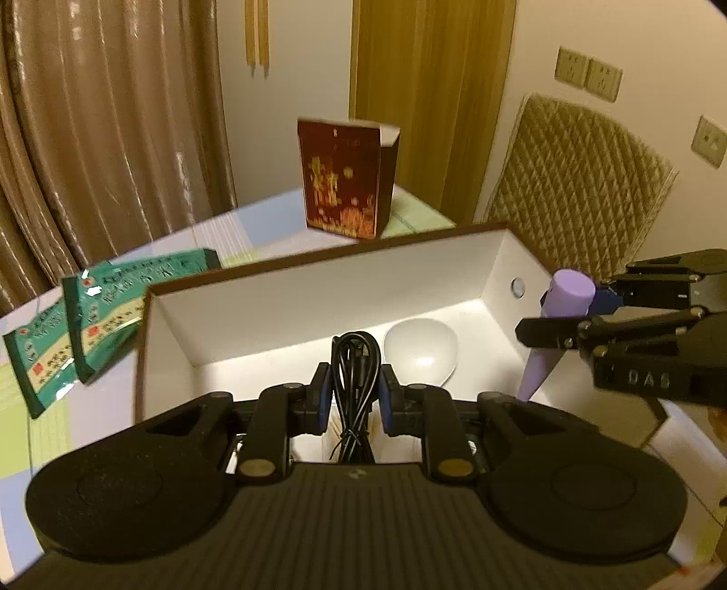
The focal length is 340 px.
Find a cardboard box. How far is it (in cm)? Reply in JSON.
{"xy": [349, 160], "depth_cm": 37.8}
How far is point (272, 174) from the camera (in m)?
0.928
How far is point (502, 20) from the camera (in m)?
0.583
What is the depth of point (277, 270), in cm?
26.3
